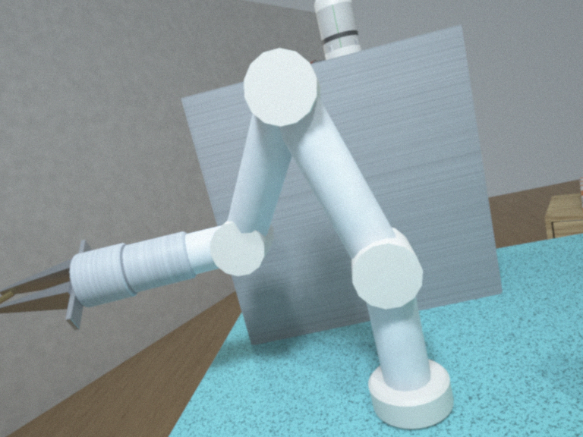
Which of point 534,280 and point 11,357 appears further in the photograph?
point 11,357

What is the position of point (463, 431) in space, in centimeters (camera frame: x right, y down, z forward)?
(17.5, 21.7, 42.4)

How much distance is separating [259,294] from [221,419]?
21.1cm

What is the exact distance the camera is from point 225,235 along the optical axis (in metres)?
0.508

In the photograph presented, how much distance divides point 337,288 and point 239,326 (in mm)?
232

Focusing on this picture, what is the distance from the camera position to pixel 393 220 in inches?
26.24

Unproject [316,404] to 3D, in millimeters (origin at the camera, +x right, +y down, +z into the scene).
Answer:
(31, 234, 522)

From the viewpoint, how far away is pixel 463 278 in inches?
26.84

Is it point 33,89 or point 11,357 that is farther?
point 33,89

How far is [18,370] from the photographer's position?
88.89 inches

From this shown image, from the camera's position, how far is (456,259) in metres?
0.676

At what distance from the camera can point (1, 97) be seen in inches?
90.42

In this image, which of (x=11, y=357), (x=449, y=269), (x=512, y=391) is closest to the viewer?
(x=512, y=391)

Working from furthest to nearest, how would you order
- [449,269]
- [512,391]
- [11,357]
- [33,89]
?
[33,89] > [11,357] > [449,269] > [512,391]

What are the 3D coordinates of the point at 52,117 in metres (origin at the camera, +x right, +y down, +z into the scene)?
(-1.438, -0.610, 2.502)

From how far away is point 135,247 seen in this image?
0.517m

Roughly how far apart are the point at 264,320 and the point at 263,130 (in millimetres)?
389

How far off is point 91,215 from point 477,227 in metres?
2.524

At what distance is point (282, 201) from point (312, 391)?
284mm

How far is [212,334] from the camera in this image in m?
2.822

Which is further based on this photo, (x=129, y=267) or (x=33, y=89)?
(x=33, y=89)

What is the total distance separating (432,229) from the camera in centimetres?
66.7

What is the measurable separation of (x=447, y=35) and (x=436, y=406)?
0.501 m
